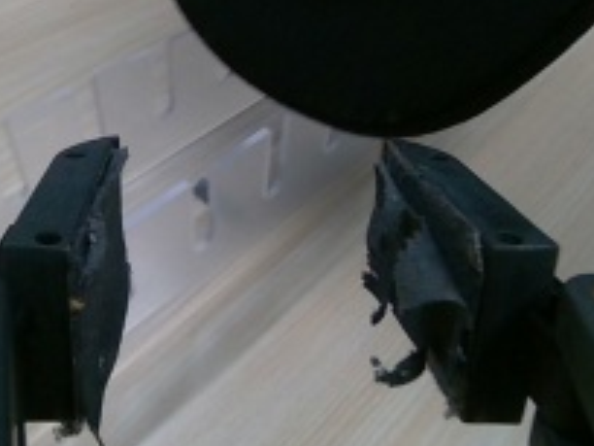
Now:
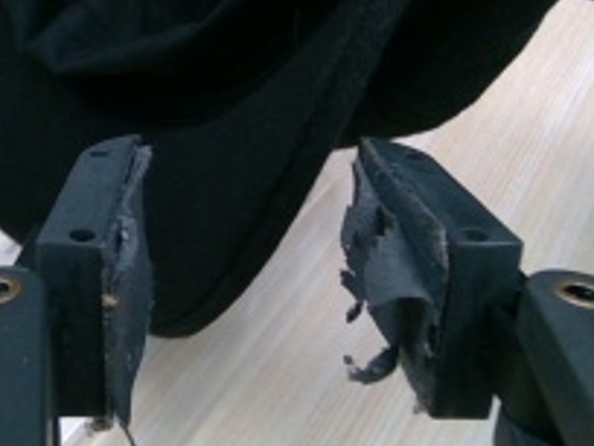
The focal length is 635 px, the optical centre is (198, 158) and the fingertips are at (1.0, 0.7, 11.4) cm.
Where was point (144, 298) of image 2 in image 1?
[414, 37]
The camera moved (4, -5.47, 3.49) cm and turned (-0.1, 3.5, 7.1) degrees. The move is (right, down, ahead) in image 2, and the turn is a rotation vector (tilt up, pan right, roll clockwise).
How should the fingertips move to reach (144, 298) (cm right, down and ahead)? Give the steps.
In image 1: (414, 37)
Lens distortion: small
Without the rotation = (414, 37) rotated by (0.1, -3.5, -7.1) degrees = (355, 15)
Shift in y = 15 - 298 = -283 px
Pixels from centre = 15 - 158 = -143 px
Depth = (focal length * move down - pixels from centre * move ahead) / shift = (635 * (-5.47) - (-143) * 3.49) / (-283) = (-3473.45 - (-499.07)) / (-283) = -2974.38 / (-283) = 10.5 cm
Right of the camera = (x - centre x) * depth / focal length = (144 - 198) * 10.5 / 635 = -0.9 cm
Down from the camera = (y - centre y) * depth / focal length = (298 - 158) * 10.5 / 635 = 2.3 cm
Offset = (right, down, depth) - fingertips = (-0.9, 2.3, 10.5) - (1.0, 0.7, 11.4) = (-1.9, 1.6, -0.9) cm
If I closed now, would that point be between the fingertips? maybe
